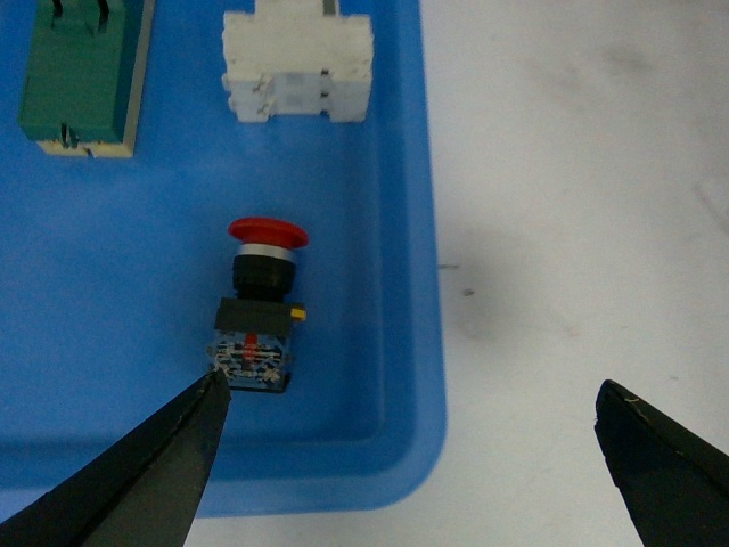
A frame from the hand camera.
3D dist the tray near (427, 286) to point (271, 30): 0.152 m.
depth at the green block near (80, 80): 0.219 m.
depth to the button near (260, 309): 0.197 m.
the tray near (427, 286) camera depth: 0.214 m.
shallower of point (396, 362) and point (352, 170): Point (396, 362).
